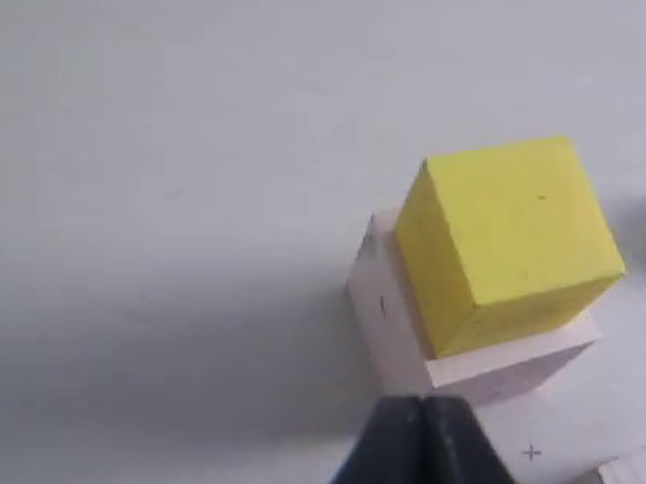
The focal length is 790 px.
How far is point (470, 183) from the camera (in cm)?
28.7
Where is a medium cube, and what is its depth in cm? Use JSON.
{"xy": [501, 369], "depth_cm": 32.9}
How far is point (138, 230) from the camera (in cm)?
39.9
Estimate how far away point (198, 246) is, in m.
0.40
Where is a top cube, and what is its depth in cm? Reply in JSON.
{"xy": [509, 248], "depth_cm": 28.0}
